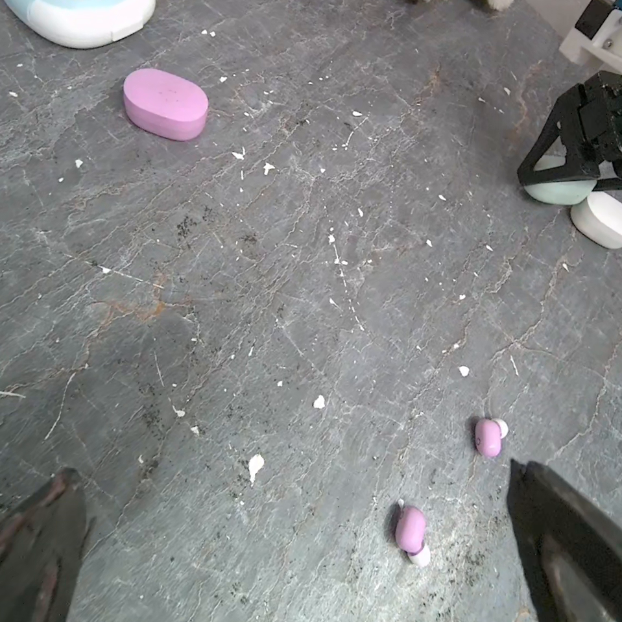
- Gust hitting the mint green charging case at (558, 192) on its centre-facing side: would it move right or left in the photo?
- Right.
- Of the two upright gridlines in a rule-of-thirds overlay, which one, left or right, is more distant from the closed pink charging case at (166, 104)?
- Right.
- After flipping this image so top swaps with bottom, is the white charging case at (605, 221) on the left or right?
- Right.
